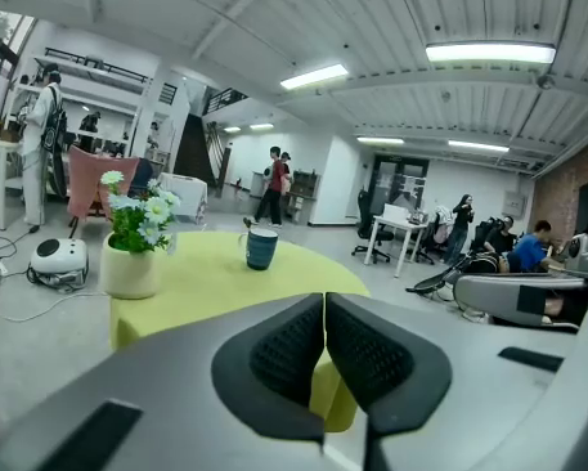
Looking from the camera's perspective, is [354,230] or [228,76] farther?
[354,230]

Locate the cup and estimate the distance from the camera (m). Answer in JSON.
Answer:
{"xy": [261, 245], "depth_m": 0.506}

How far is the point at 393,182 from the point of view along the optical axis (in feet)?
16.901

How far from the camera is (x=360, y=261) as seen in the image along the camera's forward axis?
3.266 m

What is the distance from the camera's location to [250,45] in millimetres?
2334

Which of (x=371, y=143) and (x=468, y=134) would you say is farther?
(x=371, y=143)

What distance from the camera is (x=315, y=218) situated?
5.195 metres

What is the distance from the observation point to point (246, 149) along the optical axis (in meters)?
6.371

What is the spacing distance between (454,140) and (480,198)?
2.088 metres

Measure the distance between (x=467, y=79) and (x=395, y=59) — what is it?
107.7cm

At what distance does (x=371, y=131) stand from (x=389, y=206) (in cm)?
301.2

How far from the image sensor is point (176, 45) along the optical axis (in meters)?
2.360

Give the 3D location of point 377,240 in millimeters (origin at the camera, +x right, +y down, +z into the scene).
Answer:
(1422, 107, 3170)

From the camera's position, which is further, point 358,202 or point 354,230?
point 354,230

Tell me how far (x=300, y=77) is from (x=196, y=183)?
91.33 inches

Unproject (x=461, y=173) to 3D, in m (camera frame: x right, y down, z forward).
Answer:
(4.733, -1.622, 4.145)

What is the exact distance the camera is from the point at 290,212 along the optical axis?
5510mm

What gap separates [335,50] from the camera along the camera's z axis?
2.070 metres
